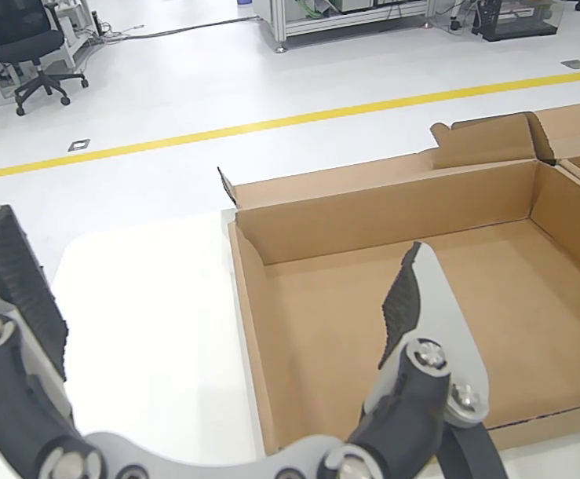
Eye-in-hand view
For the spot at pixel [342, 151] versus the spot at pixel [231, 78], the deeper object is the spot at pixel [231, 78].
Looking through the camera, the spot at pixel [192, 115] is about 2.2 m away.
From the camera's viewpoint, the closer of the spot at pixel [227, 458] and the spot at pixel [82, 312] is the spot at pixel [227, 458].
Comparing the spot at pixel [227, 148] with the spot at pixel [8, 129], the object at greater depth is the spot at pixel [8, 129].
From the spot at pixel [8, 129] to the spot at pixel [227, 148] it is 1.7 m.
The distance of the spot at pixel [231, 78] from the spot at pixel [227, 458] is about 2.7 m.
